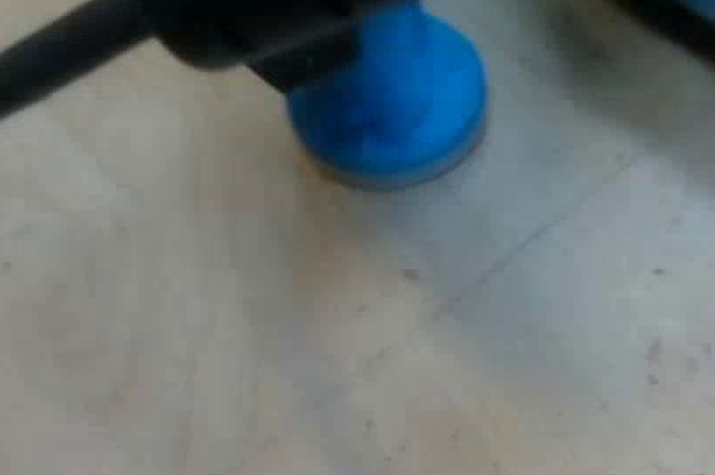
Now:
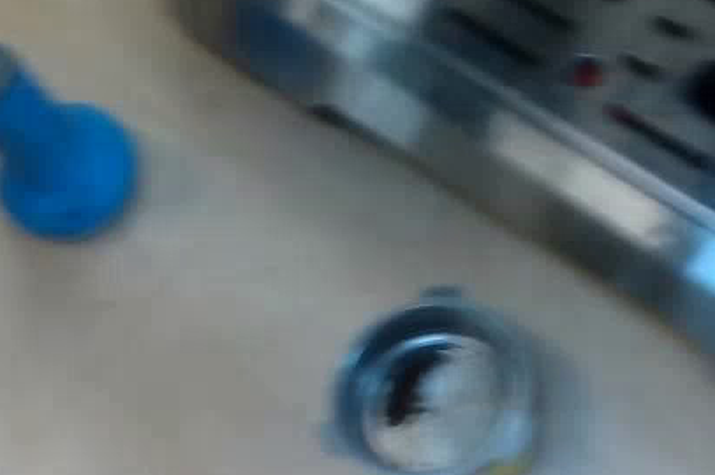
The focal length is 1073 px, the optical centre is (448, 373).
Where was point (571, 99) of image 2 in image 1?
out of view
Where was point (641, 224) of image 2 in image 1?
out of view
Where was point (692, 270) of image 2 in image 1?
out of view
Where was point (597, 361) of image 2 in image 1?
out of view
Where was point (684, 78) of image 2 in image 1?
out of view
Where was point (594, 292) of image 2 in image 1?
out of view
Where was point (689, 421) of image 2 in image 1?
out of view
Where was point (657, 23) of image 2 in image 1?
out of view
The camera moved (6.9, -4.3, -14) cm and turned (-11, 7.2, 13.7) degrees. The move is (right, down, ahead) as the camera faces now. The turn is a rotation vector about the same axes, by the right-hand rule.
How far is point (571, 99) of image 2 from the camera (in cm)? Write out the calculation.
In image 1: out of view, so can't triangulate
Depth by eye ≈ 31.9 cm
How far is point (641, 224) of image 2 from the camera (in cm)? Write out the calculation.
In image 1: out of view, so can't triangulate
Depth by eye ≈ 30.8 cm
